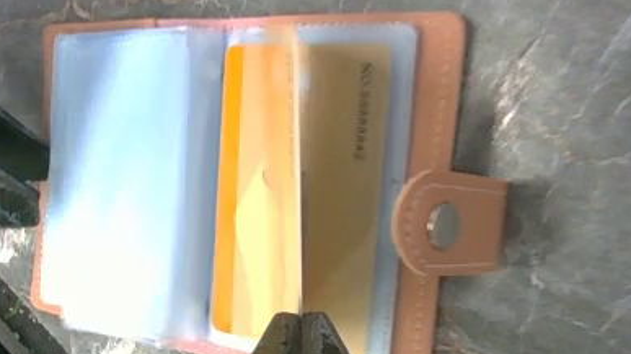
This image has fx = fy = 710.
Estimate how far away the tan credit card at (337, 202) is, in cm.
19.9
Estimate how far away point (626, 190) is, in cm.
15.8
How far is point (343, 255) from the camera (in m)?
0.189
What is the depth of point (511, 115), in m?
0.171
